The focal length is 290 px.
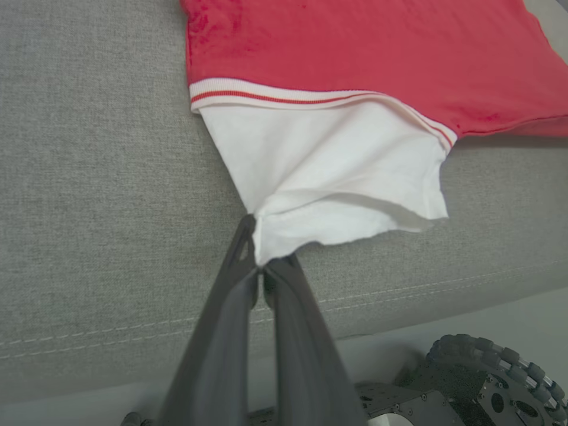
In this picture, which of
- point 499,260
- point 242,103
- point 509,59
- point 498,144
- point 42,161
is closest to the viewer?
point 42,161

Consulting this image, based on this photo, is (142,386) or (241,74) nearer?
(142,386)

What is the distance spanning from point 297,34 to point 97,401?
0.247 m

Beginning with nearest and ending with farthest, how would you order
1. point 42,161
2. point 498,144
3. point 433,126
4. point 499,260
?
point 42,161 → point 433,126 → point 499,260 → point 498,144

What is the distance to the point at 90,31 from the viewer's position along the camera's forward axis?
146mm

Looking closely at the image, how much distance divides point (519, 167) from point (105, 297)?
12.89 inches

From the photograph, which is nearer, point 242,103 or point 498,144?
point 242,103

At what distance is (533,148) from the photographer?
0.278 m

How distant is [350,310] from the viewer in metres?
0.182

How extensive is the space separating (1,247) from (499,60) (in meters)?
0.414

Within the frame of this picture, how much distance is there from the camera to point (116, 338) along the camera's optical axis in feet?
0.430

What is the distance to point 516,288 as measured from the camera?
9.54 inches

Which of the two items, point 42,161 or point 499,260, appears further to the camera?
point 499,260

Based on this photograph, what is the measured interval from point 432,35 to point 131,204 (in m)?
0.286

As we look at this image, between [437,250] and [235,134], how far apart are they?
0.521 ft

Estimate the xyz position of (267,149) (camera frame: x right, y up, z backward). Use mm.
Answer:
(-9, 34, -154)

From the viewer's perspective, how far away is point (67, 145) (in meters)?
0.131

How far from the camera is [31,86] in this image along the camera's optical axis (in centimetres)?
12.9

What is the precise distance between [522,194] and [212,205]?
26.1 centimetres

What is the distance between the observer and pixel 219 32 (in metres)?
0.171

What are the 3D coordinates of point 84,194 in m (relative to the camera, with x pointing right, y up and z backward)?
(-0.098, 0.009, -0.131)

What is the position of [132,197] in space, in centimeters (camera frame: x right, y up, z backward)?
(-7.7, 0.8, -13.9)

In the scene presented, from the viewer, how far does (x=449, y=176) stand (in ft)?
0.747
